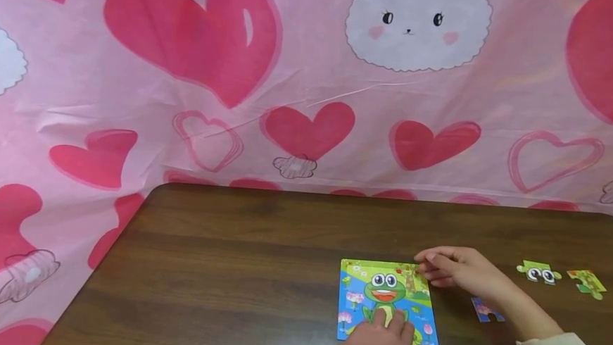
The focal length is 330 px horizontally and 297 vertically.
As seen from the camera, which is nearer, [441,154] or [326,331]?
[326,331]

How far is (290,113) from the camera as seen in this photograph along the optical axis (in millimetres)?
535

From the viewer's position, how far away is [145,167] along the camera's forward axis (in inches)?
25.80

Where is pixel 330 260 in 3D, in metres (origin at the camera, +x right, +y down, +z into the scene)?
(0.045, 0.179, 0.595)

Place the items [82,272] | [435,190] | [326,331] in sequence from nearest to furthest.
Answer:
[326,331], [82,272], [435,190]

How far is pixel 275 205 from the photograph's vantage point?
2.393 ft

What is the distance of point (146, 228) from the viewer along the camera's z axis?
650 mm

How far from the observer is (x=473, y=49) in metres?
0.418

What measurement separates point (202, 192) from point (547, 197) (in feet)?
2.375

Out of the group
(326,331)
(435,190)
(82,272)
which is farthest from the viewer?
(435,190)

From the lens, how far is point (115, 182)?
2.021 feet

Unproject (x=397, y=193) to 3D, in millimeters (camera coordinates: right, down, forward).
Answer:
(196, 50, 695)

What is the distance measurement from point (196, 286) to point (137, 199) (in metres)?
0.277

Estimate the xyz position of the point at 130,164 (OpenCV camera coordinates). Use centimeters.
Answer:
(-33.2, -1.6, 62.2)

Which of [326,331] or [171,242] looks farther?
[171,242]

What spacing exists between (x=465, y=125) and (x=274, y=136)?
0.325m

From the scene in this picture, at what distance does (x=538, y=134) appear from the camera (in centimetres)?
53.4

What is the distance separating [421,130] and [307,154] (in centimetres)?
20.9

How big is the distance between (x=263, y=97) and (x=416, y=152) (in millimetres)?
292

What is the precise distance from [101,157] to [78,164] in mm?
37

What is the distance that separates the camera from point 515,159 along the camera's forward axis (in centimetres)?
58.3

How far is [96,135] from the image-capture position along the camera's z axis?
542mm

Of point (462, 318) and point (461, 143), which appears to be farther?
point (461, 143)
